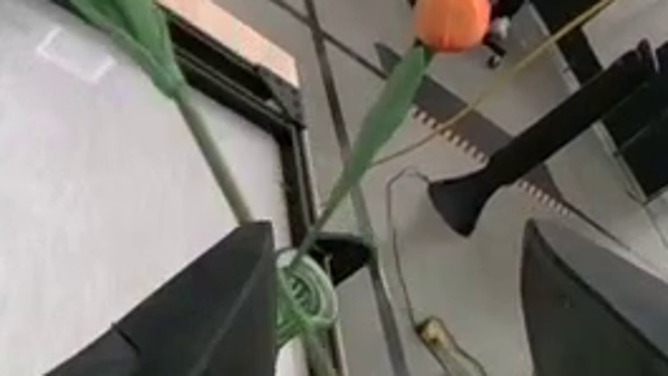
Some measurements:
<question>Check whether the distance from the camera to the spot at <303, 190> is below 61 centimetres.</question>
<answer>No</answer>
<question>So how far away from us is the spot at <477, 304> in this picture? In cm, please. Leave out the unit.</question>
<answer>317.0</answer>
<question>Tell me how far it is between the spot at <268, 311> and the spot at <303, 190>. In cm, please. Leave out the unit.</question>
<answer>67.5</answer>
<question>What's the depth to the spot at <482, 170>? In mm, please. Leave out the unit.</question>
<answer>3400</answer>
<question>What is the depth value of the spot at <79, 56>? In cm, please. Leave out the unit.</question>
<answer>66.1</answer>
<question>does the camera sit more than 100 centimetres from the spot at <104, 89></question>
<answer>No</answer>
